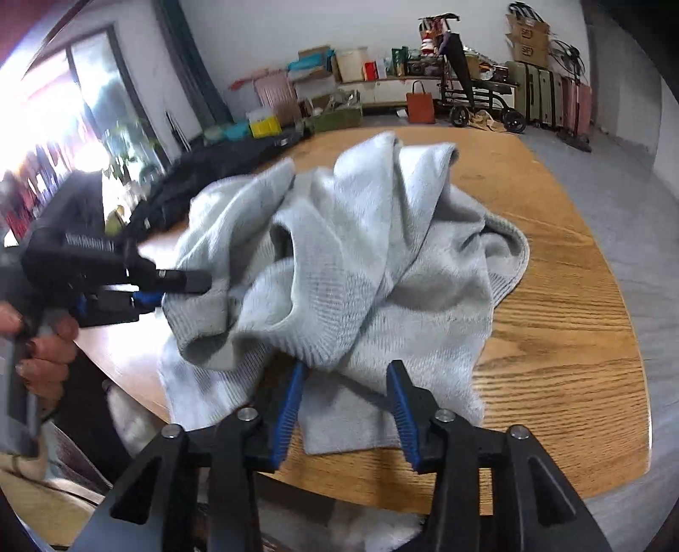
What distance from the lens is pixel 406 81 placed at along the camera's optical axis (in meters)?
1.75

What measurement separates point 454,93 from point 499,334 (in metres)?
2.41

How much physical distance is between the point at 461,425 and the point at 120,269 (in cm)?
24.9

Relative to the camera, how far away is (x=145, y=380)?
0.779 feet

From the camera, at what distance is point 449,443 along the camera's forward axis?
65 mm

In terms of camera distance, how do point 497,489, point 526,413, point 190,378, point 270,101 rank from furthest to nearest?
1. point 270,101
2. point 190,378
3. point 526,413
4. point 497,489

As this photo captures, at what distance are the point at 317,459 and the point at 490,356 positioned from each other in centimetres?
15.6

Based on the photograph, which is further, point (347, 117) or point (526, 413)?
point (347, 117)

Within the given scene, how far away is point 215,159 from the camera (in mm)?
554

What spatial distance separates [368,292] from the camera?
6.69 inches

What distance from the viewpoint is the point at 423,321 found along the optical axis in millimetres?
194

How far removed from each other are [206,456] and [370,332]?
142 mm

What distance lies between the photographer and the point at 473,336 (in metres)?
0.18

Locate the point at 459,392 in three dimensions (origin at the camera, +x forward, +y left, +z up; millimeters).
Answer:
(141, -73, -61)

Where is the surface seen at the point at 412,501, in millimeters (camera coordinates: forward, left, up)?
(127, -47, -137)

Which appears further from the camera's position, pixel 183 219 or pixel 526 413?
pixel 183 219

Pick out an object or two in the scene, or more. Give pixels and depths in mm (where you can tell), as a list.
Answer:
- light grey knitted sweater [365, 254]: 184 mm
- back wall [481, 34]
- black garment [220, 165]: 539 mm
- wooden table [564, 361]

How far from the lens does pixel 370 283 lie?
0.564 feet
